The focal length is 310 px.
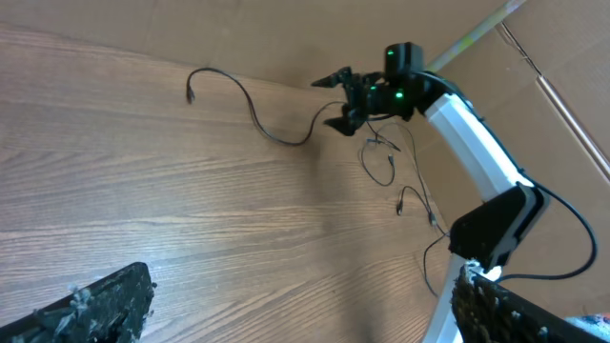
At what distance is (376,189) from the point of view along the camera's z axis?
918mm

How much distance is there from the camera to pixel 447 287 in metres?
0.464

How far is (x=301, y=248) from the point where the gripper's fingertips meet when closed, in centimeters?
57.8

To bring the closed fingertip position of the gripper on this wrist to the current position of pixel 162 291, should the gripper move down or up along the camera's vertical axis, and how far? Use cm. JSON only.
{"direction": "down", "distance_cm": 14.9}

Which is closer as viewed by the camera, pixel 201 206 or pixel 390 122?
pixel 201 206

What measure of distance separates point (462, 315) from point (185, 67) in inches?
29.99

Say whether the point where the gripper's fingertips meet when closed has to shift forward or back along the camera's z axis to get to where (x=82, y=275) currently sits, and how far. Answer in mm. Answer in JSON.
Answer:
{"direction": "forward", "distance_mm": 329}

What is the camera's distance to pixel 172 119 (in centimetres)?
62.8

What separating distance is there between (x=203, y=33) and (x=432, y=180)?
0.855m

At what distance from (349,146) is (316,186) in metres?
0.227

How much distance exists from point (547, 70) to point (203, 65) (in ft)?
2.967

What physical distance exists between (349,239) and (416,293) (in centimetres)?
24.2

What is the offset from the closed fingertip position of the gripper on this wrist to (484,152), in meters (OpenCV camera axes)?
(0.258, -0.061, 0.347)

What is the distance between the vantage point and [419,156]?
44.33 inches

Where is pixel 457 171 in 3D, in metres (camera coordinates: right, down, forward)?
(0.502, -0.003, 1.020)

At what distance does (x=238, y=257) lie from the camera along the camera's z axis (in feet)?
1.865

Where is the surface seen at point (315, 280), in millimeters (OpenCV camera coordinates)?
(20, 224, 640)

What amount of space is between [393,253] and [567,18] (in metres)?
0.763

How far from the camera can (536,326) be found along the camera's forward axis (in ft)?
0.206

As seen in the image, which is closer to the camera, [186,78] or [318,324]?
[318,324]

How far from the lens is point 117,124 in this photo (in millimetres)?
556

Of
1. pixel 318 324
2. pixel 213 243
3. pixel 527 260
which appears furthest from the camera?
pixel 527 260

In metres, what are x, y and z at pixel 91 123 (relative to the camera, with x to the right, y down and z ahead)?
(-0.371, -0.084, 0.529)

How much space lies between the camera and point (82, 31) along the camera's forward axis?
0.583 metres

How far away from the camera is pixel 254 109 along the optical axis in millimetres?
778

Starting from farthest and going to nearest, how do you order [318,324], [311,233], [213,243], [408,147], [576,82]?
[408,147] → [576,82] → [311,233] → [318,324] → [213,243]
